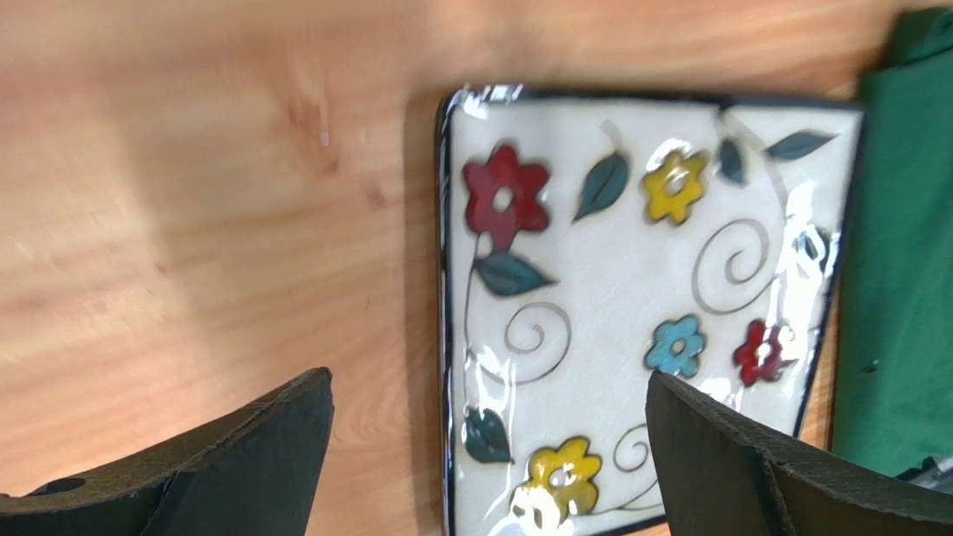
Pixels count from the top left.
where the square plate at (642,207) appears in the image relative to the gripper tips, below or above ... above
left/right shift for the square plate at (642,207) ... 64 mm right
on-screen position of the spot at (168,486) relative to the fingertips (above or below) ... below
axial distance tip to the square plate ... 107 mm
